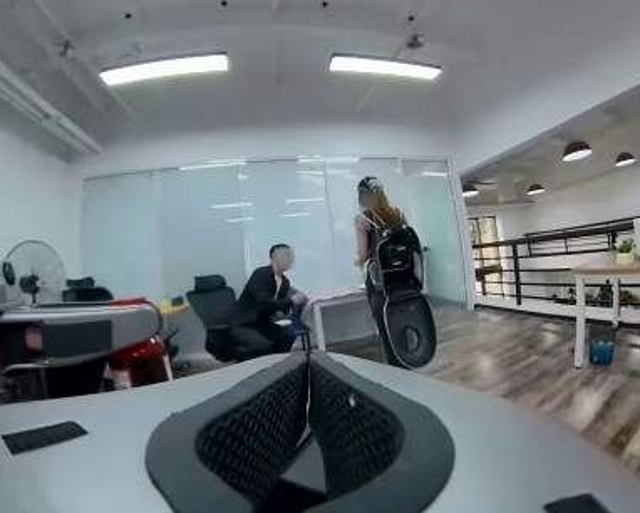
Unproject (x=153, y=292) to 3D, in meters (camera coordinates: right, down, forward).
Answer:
(-2.001, 0.469, 2.708)

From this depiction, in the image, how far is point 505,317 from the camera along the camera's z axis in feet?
9.54

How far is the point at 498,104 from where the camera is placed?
2.63 m

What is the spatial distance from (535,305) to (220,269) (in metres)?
4.03

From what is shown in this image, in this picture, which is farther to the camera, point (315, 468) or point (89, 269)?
point (89, 269)

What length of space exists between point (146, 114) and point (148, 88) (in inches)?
17.56

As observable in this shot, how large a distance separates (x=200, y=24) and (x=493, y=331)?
4651mm

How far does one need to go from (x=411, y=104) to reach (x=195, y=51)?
316.6 centimetres

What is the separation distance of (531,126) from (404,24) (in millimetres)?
1971

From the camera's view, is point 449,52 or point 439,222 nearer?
point 449,52

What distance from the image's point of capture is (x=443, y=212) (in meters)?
3.64

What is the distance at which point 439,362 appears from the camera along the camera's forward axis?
2.15 m

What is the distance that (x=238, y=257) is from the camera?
2938mm

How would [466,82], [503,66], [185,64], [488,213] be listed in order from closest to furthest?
[185,64] < [503,66] < [466,82] < [488,213]

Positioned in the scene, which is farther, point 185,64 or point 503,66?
point 503,66

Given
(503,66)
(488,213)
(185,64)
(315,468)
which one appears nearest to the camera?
(315,468)

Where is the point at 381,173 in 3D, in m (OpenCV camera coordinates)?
(0.859, -1.141, 3.352)

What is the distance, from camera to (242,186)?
2961 millimetres

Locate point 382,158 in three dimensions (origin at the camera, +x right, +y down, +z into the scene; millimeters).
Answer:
(894, -1363, 3344)

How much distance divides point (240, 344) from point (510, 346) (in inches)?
97.64

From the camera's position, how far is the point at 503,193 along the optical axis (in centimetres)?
460.8

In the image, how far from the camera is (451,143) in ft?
11.68

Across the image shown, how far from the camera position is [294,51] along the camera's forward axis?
8.428 ft
